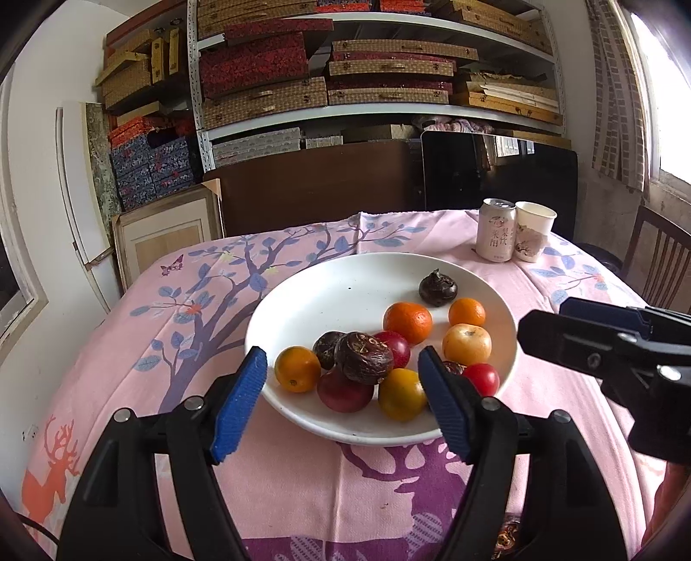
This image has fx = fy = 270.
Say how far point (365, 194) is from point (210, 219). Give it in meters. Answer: 0.665 m
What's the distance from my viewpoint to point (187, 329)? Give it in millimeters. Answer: 300 mm
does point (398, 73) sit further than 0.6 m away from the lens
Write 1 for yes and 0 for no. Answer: 1
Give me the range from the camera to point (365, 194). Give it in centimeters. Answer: 107.0 cm
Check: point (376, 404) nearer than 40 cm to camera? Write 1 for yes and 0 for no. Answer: 1
